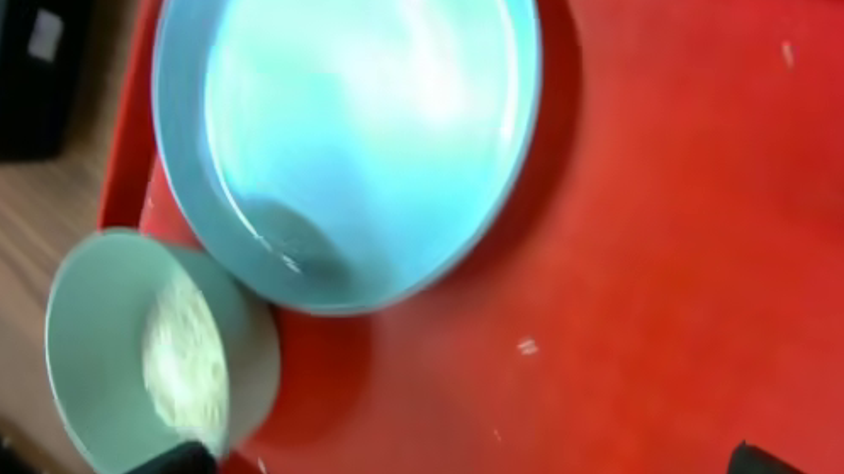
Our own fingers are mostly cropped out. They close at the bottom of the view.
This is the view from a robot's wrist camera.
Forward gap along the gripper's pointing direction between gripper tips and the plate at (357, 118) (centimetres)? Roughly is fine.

Something like 17 cm.

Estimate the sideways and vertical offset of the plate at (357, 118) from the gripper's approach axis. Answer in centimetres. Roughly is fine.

You'd move 5 cm left and 3 cm up.

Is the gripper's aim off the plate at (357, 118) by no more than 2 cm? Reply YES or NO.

NO

